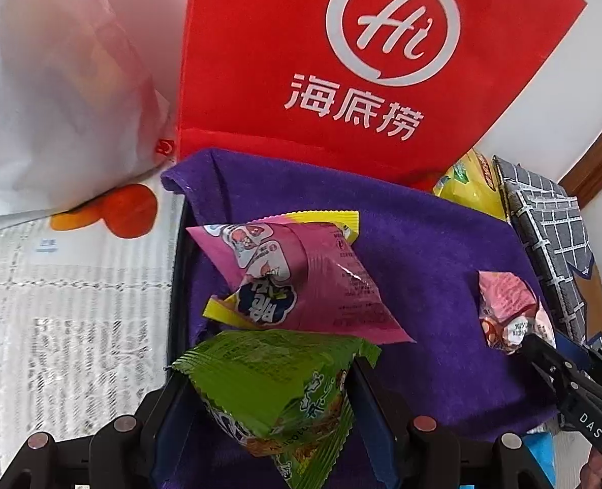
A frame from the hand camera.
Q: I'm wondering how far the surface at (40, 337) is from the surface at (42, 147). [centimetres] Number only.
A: 10.7
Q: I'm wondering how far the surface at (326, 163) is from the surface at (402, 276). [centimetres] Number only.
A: 10.4
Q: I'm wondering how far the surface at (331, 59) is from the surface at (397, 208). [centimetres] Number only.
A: 13.7
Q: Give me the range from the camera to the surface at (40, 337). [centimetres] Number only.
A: 12.5
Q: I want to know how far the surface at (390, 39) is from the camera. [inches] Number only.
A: 5.9
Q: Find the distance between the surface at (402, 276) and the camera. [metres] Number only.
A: 0.235
